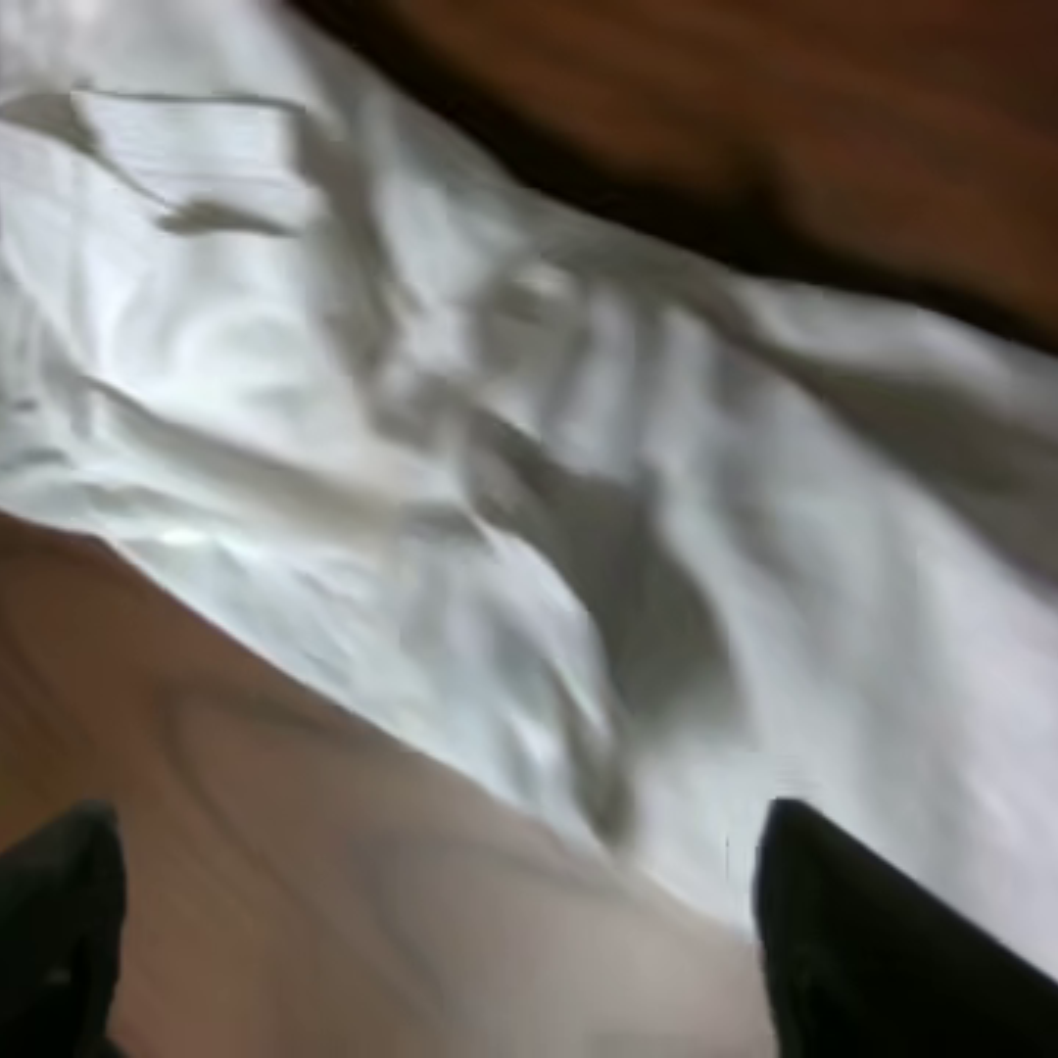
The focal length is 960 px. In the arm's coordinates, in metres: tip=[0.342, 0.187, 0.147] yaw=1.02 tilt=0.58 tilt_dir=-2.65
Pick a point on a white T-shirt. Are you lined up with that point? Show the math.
White T-shirt: pixel (745, 559)
Where the gripper would land: (736, 611)
Gap right in the image ≈ 0.001 m
Gap up in the image ≈ 0.011 m
Image right, in the arm's axes = (cos(yaw), sin(yaw)) = (cos(1.02), sin(1.02)) = (0.523, 0.852)
Image up, in the arm's axes = (-sin(yaw), cos(yaw)) = (-0.852, 0.523)
Move = gap right × image right + gap up × image up = 0.001 × (0.523, 0.852) + 0.011 × (-0.852, 0.523) = (-0.009, 0.007) m
Target = tip + move = (0.342, 0.187) + (-0.009, 0.007) = (0.333, 0.194) m
Distance to move = √((-0.009)² + 0.007²) = 0.011 m
Lined up (within 0.02 m)? 0.011 < 0.02, so yes
